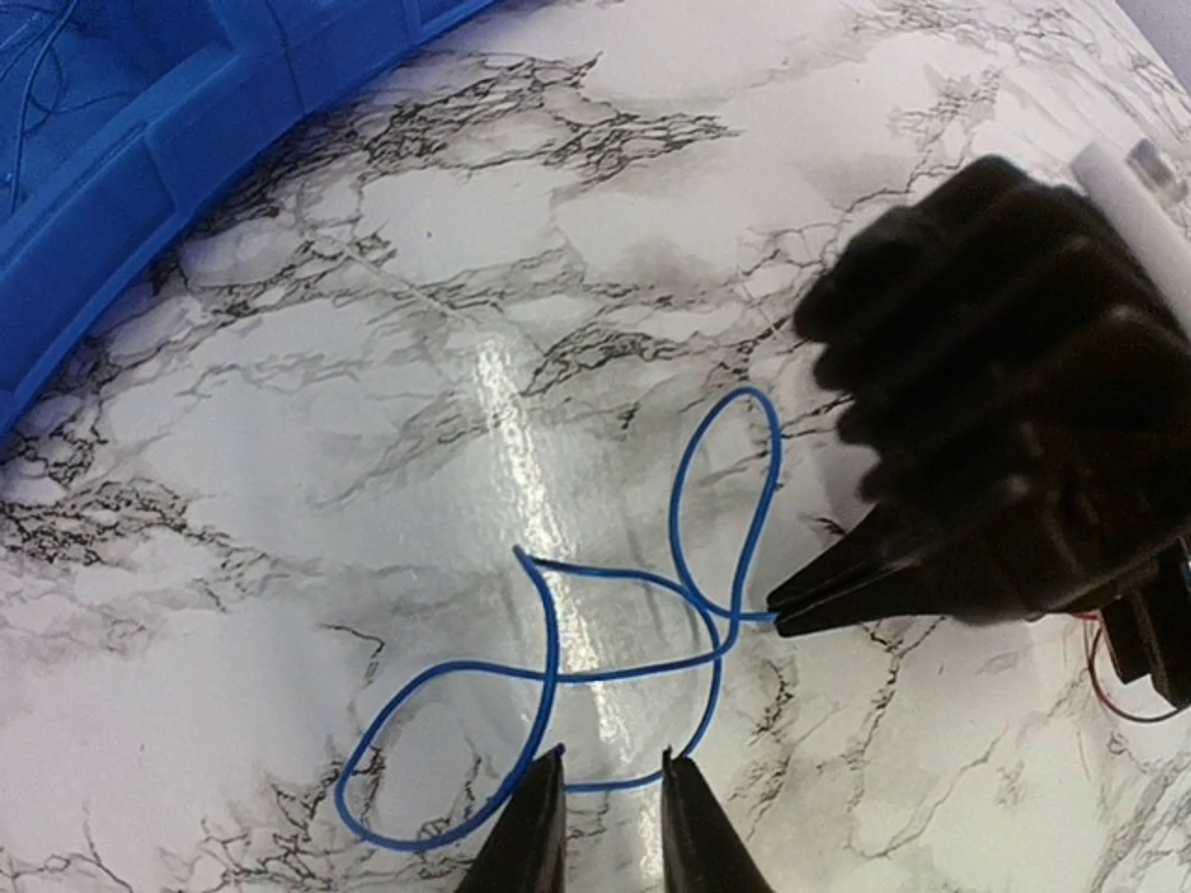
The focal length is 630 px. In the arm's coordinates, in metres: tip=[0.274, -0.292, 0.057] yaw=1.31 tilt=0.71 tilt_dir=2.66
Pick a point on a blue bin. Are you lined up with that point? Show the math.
Blue bin: pixel (159, 97)
Where the gripper would land if lowered straight down: (577, 735)
Offset right in the image ≈ -0.105 m
Offset up in the image ≈ 0.136 m
Image right, in the arm's axes = (cos(yaw), sin(yaw)) = (cos(1.31), sin(1.31)) = (0.258, 0.966)
Image up, in the arm's axes = (-sin(yaw), cos(yaw)) = (-0.966, 0.258)
Move = offset right · image right + offset up · image up = -0.105 · (0.258, 0.966) + 0.136 · (-0.966, 0.258) = (-0.158, -0.066) m
Target = tip + move = (0.274, -0.292) + (-0.158, -0.066) = (0.116, -0.358) m
Distance to move = √((-0.158)² + (-0.066)²) = 0.171 m
Lined up (within 0.02 m)? 0.171 ≥ 0.02, so no
